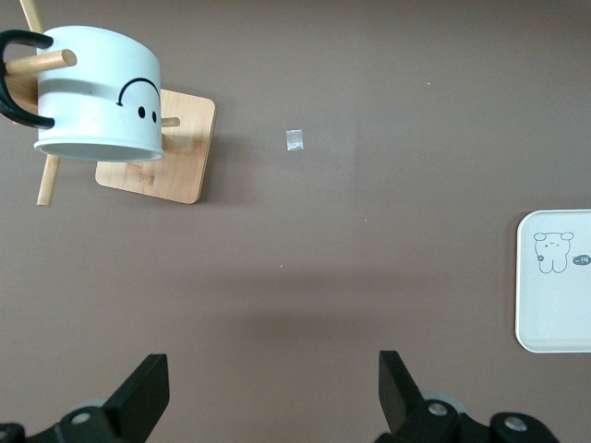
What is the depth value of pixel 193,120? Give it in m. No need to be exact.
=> 0.54 m
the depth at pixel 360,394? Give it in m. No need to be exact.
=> 0.57 m
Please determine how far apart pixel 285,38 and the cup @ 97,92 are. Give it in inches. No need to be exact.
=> 14 in
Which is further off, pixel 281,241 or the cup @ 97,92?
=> pixel 281,241
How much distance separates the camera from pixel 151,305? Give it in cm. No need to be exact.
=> 56 cm
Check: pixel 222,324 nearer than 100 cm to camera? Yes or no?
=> yes
